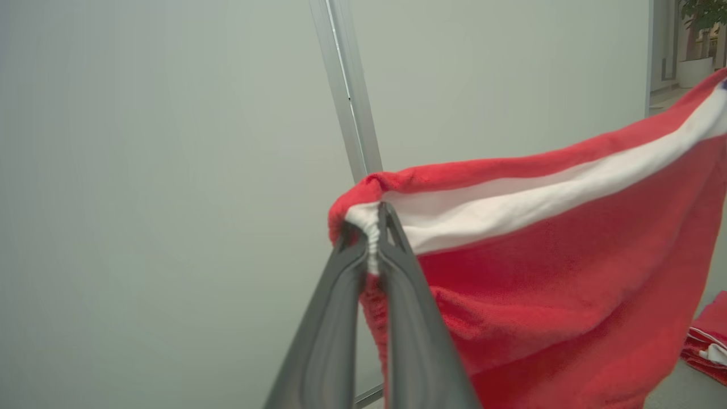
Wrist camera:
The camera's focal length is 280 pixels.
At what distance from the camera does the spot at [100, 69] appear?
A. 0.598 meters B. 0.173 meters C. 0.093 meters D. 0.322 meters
D.
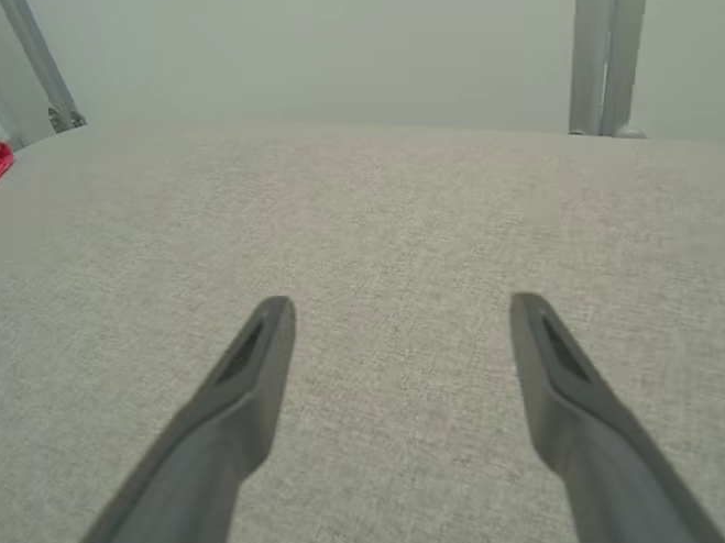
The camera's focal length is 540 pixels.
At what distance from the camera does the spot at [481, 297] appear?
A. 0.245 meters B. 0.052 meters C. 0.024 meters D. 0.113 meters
A.
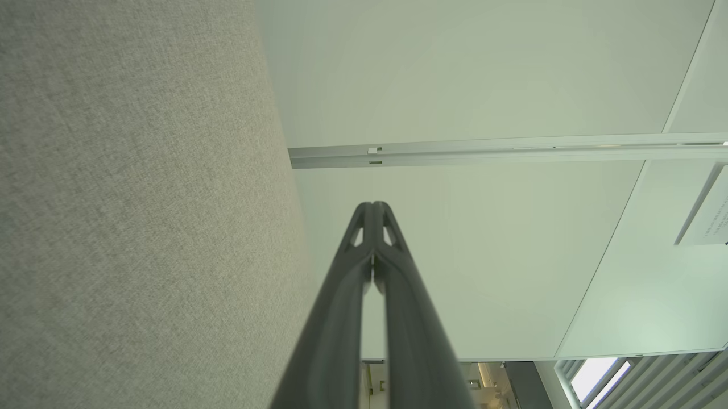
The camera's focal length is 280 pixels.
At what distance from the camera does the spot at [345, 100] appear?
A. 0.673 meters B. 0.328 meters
A.
